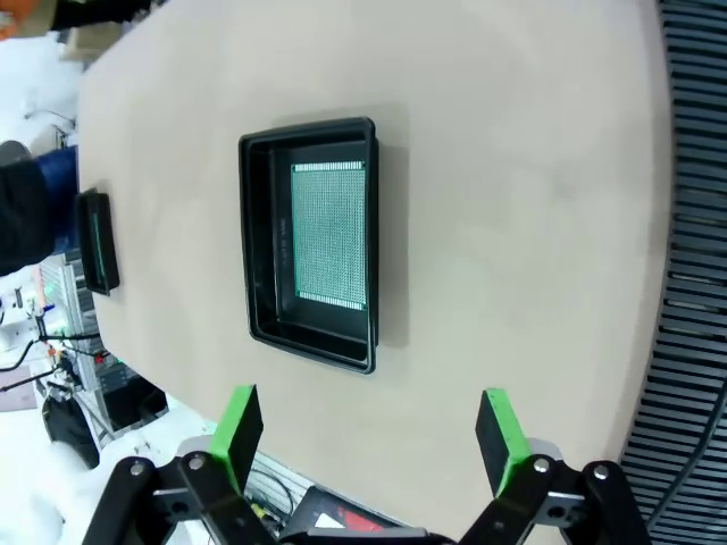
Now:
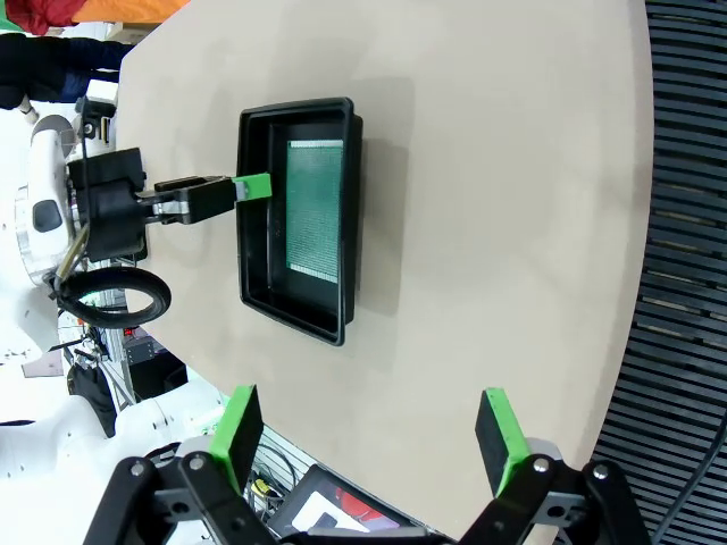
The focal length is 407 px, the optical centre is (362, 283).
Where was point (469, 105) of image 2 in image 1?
[480, 115]
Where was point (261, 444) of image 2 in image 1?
[256, 466]
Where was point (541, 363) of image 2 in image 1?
[564, 371]
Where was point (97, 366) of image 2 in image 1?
[71, 397]
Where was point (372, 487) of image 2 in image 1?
[387, 508]
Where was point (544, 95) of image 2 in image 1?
[558, 106]
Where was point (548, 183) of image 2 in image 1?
[565, 193]
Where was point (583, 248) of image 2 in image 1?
[602, 255]
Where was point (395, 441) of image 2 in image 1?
[412, 460]
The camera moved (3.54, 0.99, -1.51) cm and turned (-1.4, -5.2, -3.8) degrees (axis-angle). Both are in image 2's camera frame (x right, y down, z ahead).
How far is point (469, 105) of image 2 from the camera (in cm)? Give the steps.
In image 1: (480, 115)
Lens distortion: too large to triangulate
Depth by eye ≈ 25.2 cm
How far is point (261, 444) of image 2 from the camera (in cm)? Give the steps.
In image 1: (256, 466)
Lens distortion: too large to triangulate
Depth by eye ≈ 81.5 cm
